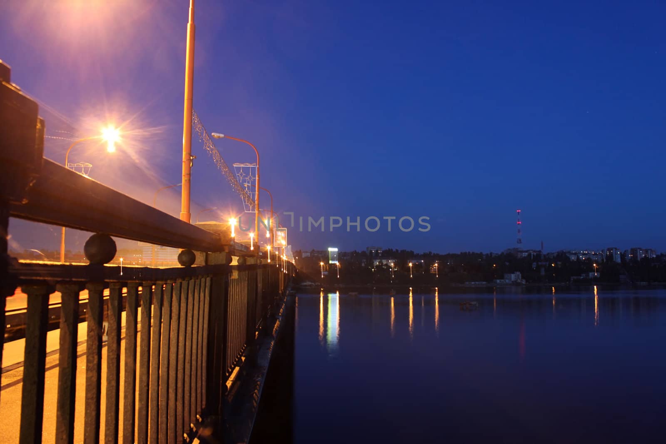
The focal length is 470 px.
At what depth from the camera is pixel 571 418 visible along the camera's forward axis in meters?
15.4

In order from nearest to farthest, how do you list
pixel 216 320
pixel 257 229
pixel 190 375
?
1. pixel 190 375
2. pixel 216 320
3. pixel 257 229

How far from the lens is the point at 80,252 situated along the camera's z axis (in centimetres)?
205

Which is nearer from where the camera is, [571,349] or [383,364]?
[383,364]

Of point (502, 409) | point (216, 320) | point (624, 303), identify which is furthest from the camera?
point (624, 303)

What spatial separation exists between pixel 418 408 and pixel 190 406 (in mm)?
13597

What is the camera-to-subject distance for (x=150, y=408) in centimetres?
230

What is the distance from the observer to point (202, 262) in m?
3.35

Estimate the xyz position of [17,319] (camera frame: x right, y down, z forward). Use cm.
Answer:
(-172, 53, 256)

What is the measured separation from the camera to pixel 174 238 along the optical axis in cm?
227

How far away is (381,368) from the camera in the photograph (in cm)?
2108

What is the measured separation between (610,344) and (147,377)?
3704 cm

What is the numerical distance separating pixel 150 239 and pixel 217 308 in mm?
1597

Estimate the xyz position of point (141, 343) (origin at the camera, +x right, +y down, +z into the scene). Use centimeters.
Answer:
(-88, 56, 215)

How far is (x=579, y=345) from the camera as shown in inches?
1247

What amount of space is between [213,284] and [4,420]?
96.8 inches

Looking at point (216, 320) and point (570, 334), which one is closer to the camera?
point (216, 320)

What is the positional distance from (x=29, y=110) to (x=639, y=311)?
2736 inches

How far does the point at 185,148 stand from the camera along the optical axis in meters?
9.39

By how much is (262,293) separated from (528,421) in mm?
10066

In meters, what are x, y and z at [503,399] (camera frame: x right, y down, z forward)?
(6.03, 6.31, 16.66)

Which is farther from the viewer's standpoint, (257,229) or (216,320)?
(257,229)

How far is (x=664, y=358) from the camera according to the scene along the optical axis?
27828mm
